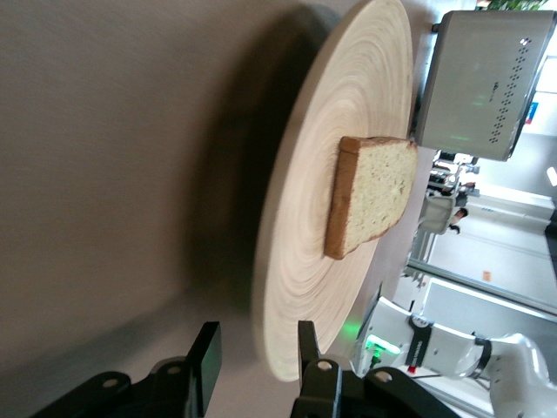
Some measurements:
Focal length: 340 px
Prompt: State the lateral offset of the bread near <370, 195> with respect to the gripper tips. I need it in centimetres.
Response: From here, 9.2 cm right.

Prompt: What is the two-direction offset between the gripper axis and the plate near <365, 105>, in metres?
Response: Shift 0.083 m right and 0.144 m up.

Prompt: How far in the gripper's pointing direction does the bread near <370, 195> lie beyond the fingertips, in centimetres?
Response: The bread near <370, 195>: 15.4 cm.

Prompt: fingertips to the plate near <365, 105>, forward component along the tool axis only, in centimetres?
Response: Close to 14.2 cm.

